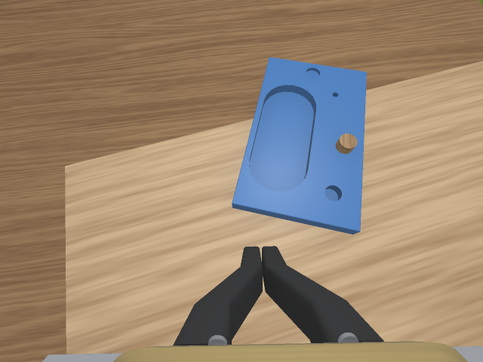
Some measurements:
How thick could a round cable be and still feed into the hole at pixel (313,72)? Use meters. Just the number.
0.014

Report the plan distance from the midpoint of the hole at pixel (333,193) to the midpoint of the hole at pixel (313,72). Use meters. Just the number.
0.128

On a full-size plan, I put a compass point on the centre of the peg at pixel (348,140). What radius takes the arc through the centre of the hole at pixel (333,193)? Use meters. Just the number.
0.046

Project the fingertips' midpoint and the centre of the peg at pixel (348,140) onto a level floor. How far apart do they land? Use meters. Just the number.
0.124

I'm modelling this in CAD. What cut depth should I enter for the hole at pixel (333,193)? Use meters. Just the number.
0.008

